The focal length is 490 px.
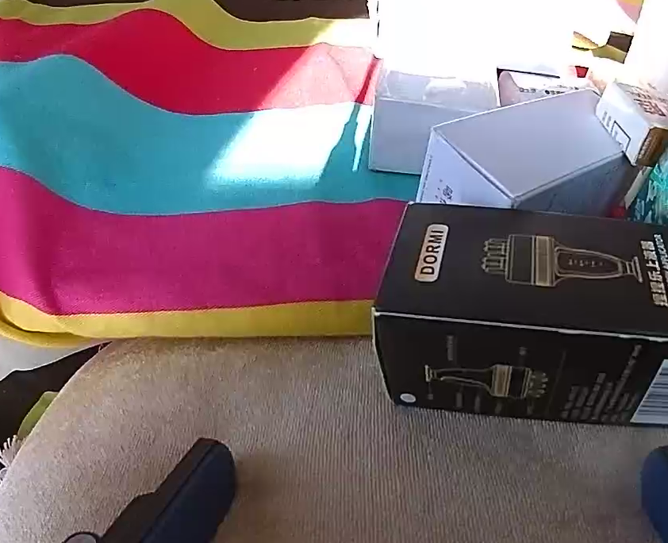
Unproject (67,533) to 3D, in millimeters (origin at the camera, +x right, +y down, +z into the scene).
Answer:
(-71, 62, 98)

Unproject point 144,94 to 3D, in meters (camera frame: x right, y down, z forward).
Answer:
(-0.087, -0.078, 0.198)

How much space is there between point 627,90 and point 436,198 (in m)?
0.073

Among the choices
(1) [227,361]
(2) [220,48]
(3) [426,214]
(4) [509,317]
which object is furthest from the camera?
(2) [220,48]

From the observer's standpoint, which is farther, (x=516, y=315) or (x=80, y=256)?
(x=80, y=256)

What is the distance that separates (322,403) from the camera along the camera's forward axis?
123mm

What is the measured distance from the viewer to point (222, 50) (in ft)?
0.803

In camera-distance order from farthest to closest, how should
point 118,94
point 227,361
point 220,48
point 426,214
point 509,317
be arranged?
point 220,48
point 118,94
point 227,361
point 426,214
point 509,317

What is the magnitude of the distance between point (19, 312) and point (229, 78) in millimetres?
146

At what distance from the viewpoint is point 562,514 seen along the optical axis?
87mm

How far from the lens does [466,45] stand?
0.188 meters

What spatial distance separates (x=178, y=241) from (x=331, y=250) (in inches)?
2.05

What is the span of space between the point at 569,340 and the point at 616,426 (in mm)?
38

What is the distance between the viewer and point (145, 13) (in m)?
0.218

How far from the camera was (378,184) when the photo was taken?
0.585 ft

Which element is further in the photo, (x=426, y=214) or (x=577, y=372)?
(x=426, y=214)

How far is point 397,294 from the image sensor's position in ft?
0.328

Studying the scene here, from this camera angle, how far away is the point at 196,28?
0.789 ft

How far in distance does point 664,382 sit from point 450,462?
53 millimetres

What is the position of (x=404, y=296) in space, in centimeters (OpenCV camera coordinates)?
(1.4, 0.5, 9.9)

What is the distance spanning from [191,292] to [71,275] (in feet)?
0.146

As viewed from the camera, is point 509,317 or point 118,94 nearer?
point 509,317

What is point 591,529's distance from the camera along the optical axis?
82mm
